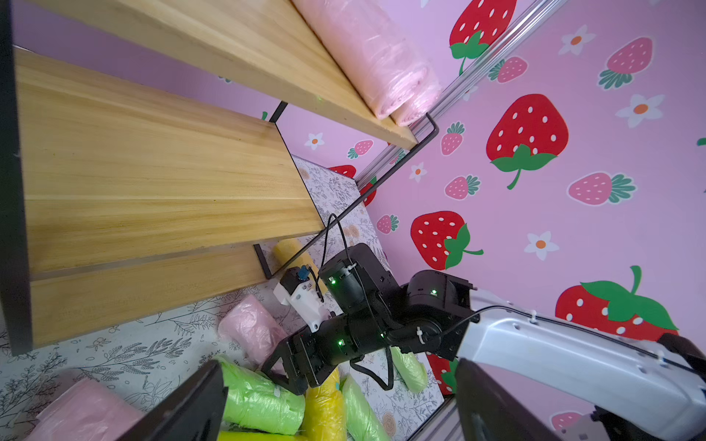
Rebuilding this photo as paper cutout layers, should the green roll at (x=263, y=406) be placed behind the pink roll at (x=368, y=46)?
yes
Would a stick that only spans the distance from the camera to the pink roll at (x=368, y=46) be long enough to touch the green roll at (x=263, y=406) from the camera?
no
